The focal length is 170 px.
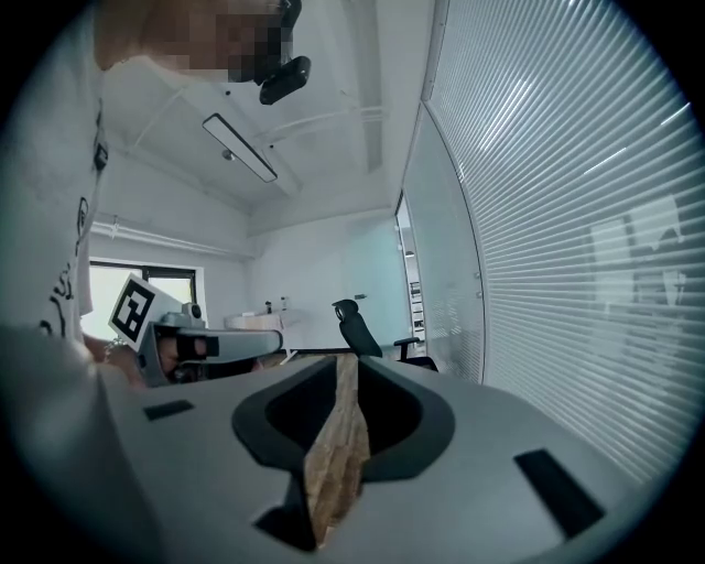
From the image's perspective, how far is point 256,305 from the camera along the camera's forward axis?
3.241 m

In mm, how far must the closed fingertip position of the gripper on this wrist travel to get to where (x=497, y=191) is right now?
808

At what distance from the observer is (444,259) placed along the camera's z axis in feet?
3.772

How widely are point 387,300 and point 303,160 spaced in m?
2.934

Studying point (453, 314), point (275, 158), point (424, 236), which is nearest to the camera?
point (453, 314)

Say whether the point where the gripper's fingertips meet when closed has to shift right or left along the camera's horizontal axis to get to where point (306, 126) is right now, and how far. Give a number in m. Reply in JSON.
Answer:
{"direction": "left", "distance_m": 0.566}

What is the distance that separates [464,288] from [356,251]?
222.9 centimetres

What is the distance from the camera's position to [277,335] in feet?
0.551

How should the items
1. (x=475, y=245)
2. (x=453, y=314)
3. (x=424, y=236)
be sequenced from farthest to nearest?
(x=424, y=236), (x=453, y=314), (x=475, y=245)

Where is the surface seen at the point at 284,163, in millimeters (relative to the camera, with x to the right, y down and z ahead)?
(-1228, -2059, 2576)

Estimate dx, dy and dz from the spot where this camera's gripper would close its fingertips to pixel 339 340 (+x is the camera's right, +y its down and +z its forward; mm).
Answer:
(-221, 1114, 2811)

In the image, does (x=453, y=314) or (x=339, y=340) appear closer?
(x=453, y=314)

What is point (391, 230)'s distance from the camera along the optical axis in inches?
115.36

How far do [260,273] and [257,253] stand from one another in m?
0.452

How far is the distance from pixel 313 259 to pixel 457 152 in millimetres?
2773

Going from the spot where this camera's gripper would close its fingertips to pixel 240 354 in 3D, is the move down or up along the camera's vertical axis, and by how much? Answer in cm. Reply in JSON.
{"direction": "down", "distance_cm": 2.4}

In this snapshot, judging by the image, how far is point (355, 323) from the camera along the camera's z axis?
139.0cm

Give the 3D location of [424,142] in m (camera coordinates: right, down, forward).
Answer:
(0.554, -1.030, 1.019)

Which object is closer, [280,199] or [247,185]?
[247,185]

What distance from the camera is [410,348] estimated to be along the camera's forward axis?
2.708m

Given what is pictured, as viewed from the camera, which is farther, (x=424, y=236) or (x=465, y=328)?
(x=424, y=236)

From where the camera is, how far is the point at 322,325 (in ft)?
9.805

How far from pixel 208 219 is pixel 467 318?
153.31 inches

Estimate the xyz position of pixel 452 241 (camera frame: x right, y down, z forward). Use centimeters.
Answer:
(65.4, -23.0, 99.0)

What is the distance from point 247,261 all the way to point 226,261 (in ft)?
1.656

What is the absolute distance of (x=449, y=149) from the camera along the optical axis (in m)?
0.740

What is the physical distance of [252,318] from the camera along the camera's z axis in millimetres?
2554
